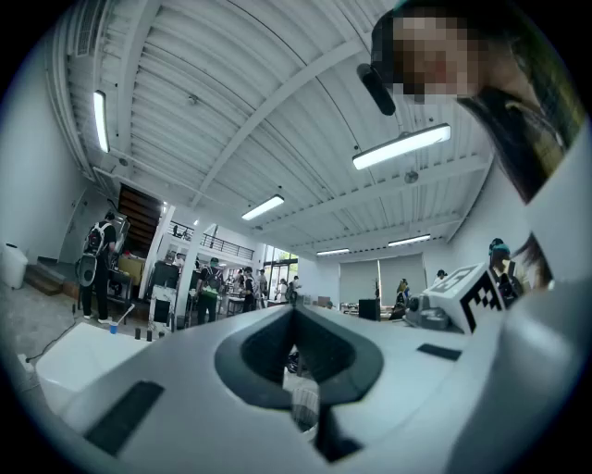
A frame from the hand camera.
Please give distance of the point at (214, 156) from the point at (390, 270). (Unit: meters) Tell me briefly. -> Somewhere around 5.64 meters.
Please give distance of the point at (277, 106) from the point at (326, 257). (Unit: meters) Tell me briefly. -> Somewhere around 4.83 meters.
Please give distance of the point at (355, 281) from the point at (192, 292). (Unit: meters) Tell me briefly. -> Somewhere around 4.90 meters.
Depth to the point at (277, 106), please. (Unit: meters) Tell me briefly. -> It's about 1.13 meters away.
